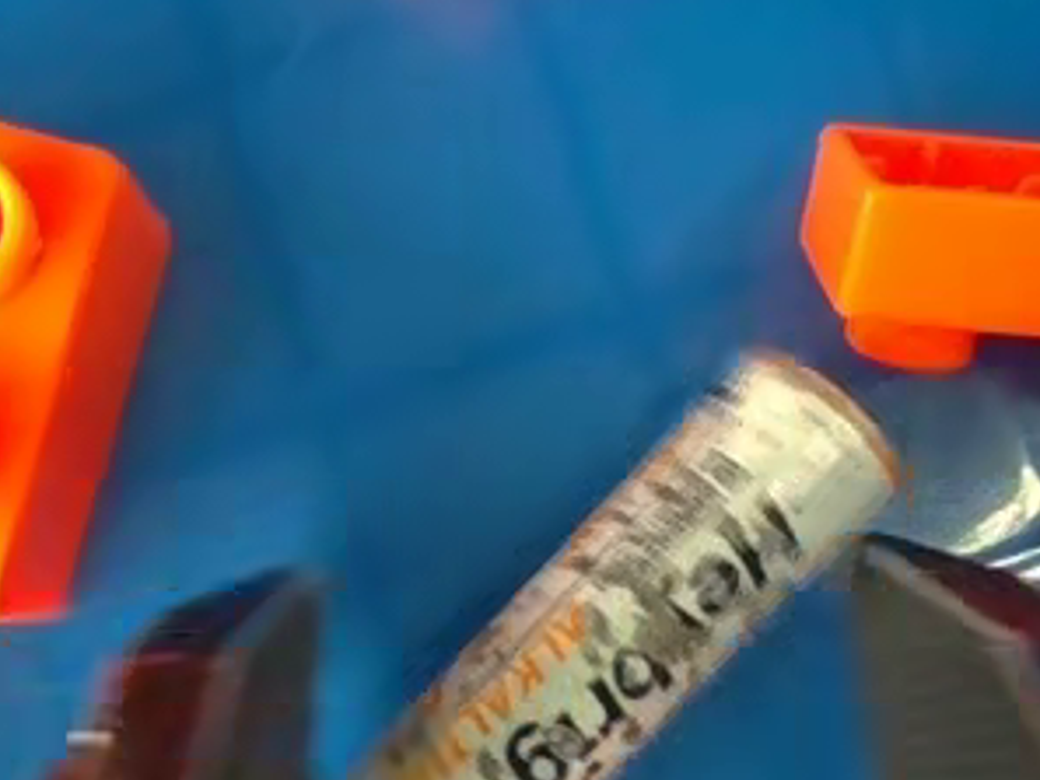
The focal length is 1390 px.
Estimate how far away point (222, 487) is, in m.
0.101
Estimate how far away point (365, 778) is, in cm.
9.5
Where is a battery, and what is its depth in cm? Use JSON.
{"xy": [775, 473], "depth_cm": 8.9}
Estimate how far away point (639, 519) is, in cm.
9.3
